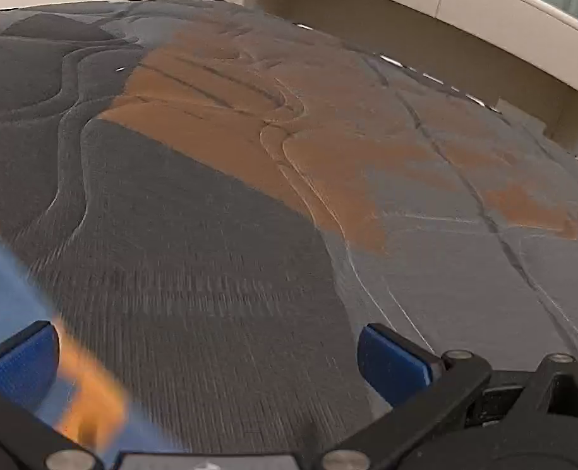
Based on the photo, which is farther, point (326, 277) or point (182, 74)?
point (182, 74)

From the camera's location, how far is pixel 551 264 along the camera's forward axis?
42.4 centimetres

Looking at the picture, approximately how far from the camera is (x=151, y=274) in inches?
9.27

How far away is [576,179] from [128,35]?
0.830 m

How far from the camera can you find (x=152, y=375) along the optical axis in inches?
7.27

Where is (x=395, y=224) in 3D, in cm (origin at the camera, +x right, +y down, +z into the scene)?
(8.6, -0.8, 37.2)

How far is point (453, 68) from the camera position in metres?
1.862

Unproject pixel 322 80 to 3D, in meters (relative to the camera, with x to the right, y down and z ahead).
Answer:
(0.055, -0.230, 0.677)

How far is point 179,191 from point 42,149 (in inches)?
4.16

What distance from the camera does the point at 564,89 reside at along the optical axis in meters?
1.743

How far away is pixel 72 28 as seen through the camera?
55.1 centimetres

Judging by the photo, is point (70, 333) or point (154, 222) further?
point (154, 222)

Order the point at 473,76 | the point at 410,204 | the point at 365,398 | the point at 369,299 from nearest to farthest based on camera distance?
the point at 365,398 < the point at 369,299 < the point at 410,204 < the point at 473,76

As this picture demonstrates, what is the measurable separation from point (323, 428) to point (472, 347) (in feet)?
0.428

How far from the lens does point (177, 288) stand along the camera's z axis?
0.767 feet

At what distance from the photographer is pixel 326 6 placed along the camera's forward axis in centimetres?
190.1

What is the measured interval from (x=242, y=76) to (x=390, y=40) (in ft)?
5.069

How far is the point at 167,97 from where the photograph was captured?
0.440 m

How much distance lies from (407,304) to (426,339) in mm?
30

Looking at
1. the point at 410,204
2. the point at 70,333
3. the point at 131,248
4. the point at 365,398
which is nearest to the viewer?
the point at 70,333

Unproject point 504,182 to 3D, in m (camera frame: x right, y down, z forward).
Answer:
(0.289, -0.065, 0.574)

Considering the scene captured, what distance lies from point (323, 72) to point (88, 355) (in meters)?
0.649

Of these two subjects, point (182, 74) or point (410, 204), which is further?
point (182, 74)
